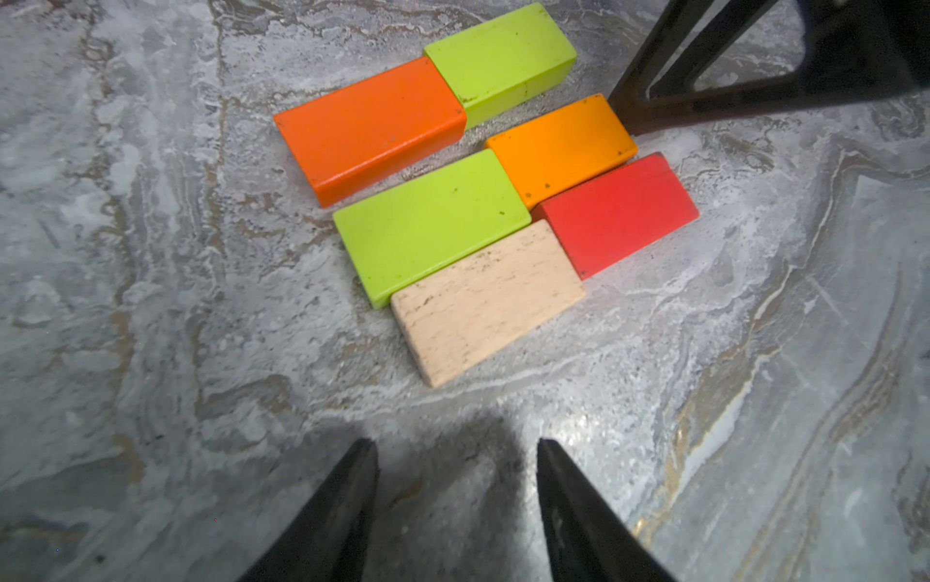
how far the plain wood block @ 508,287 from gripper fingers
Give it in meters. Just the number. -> 0.050
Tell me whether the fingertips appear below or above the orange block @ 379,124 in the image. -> below
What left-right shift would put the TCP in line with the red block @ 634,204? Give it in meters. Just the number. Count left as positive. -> -0.063
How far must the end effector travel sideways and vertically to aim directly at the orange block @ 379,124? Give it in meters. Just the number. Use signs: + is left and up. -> [0.026, 0.081]
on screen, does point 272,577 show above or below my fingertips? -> below
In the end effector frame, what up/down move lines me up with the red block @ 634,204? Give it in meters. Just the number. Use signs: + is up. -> 0.057
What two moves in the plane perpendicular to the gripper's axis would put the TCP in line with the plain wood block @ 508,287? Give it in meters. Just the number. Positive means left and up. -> [-0.016, 0.039]
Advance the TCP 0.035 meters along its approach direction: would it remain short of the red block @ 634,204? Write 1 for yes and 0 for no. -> 1
